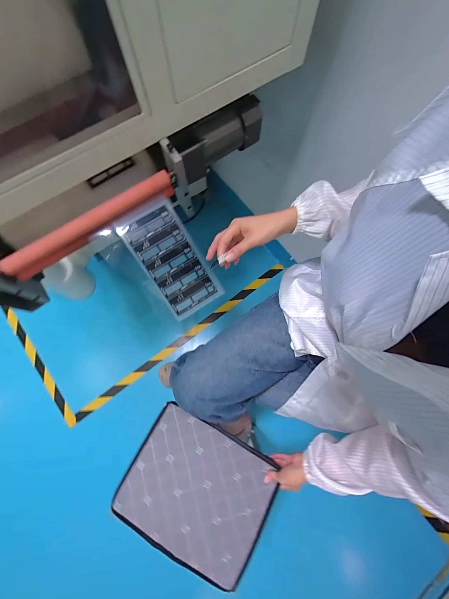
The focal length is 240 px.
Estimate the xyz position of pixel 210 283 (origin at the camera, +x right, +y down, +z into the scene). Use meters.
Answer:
(-0.027, -0.030, 0.457)

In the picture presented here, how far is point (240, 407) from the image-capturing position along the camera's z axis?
0.501 metres

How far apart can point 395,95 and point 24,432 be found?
258.9cm

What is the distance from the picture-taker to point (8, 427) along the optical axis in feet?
5.616

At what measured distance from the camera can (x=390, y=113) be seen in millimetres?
597

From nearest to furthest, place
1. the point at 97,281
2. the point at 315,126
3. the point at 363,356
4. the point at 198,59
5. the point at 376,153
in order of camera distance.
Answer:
the point at 363,356, the point at 198,59, the point at 315,126, the point at 376,153, the point at 97,281

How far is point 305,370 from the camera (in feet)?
1.715

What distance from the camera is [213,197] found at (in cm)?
114.6

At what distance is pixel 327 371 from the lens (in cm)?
45.8

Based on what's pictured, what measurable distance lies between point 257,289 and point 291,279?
24.34 inches

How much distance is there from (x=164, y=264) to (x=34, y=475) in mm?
2102

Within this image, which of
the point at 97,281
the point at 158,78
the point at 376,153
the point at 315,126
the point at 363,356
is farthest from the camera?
the point at 97,281

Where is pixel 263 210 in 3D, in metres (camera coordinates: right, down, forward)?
(0.145, -0.330, 0.904)

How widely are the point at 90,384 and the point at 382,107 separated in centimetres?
131.1

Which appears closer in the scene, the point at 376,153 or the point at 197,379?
the point at 197,379

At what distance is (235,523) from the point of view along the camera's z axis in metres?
0.546

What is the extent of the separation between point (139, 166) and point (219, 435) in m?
0.608

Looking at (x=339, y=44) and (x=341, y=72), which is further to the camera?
(x=341, y=72)

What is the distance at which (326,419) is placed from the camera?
0.502m

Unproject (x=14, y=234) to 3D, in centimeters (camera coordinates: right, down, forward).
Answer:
(-35.7, -11.0, 41.7)

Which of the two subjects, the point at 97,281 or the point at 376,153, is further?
the point at 97,281

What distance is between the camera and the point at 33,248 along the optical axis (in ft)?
1.240

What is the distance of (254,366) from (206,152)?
1.426ft
